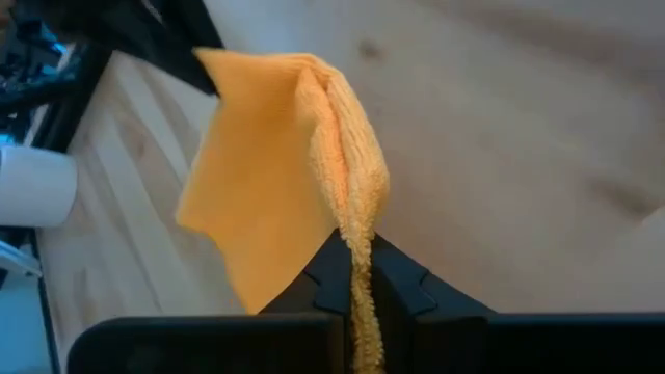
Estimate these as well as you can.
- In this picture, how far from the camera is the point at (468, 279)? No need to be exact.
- 151 mm
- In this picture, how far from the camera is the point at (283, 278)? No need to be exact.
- 180 mm
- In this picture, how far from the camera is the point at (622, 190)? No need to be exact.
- 126 mm
